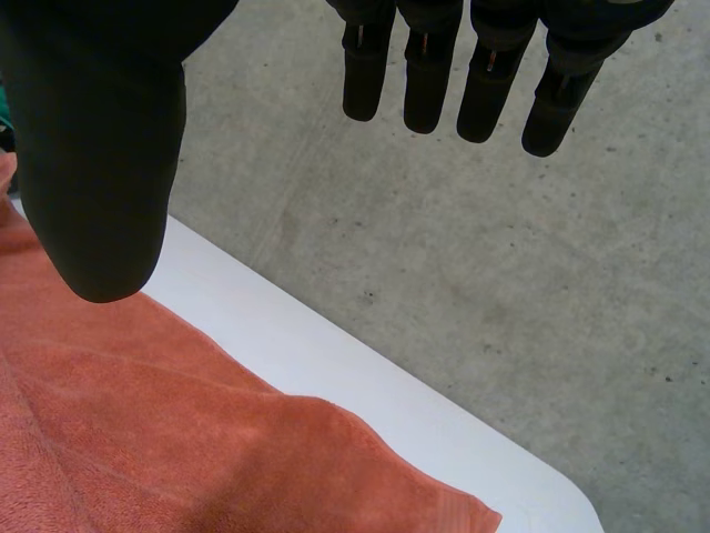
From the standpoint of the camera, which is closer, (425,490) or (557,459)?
(425,490)

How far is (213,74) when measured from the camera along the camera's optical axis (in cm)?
75.9

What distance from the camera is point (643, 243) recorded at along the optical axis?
0.612m

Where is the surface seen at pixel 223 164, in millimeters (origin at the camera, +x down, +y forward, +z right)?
(-173, 773, -226)

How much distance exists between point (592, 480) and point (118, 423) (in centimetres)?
67.8

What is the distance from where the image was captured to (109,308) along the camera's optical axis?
1.477ft

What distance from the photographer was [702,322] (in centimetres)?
60.4

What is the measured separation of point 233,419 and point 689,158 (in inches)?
25.99

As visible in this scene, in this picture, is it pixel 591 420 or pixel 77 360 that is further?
pixel 591 420

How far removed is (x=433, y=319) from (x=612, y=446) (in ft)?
1.073

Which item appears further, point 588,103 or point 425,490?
point 588,103

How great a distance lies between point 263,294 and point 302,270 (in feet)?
0.285

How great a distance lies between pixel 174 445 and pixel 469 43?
64.0 centimetres

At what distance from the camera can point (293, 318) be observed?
67.9 centimetres

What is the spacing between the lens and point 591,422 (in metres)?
0.658

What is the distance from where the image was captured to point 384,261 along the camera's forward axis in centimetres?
71.6

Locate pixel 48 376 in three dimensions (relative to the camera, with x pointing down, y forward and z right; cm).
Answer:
(8.9, 33.9, -23.7)

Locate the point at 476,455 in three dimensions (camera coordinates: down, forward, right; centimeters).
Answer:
(25.6, 57.7, 16.6)

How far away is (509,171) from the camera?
2.130ft

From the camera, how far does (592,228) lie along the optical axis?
628mm

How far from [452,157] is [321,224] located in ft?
0.778
